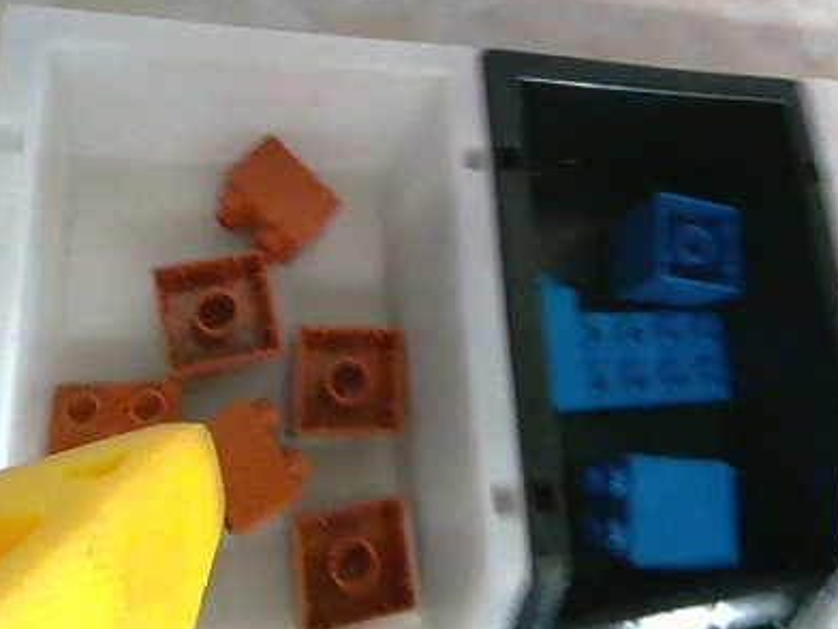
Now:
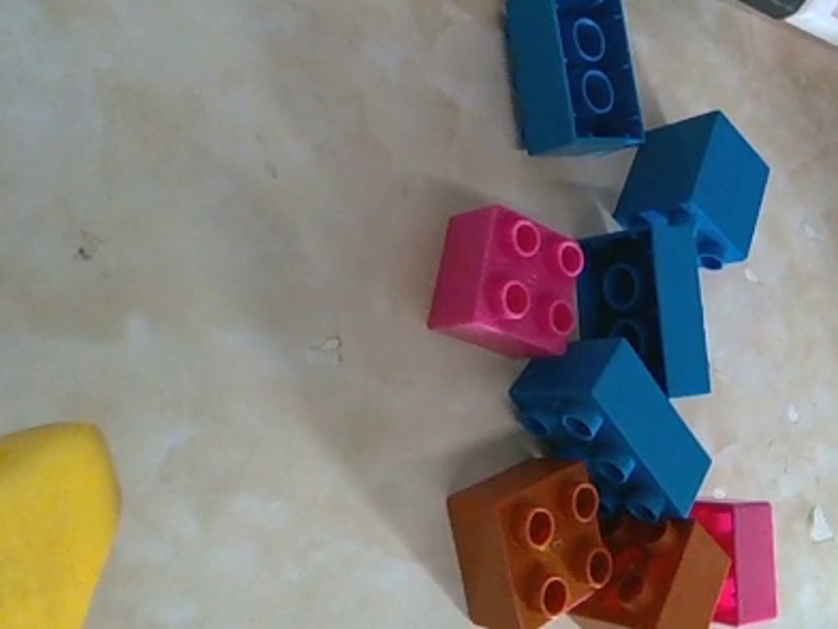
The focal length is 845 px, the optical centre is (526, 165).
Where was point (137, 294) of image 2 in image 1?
out of view
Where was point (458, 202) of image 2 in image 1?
out of view
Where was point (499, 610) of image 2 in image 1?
out of view
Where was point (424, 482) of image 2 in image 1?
out of view
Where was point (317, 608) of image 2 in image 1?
out of view
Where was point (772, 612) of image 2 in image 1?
out of view
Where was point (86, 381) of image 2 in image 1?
out of view
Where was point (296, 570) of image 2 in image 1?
out of view
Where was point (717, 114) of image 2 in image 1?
out of view
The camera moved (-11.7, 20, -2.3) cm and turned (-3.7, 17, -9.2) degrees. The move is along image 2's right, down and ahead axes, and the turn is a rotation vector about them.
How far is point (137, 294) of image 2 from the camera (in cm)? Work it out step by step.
In image 1: out of view, so can't triangulate
Estimated depth ≈ 17.0 cm
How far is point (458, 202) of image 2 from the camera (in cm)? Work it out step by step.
In image 1: out of view, so can't triangulate
Estimated depth ≈ 23.1 cm
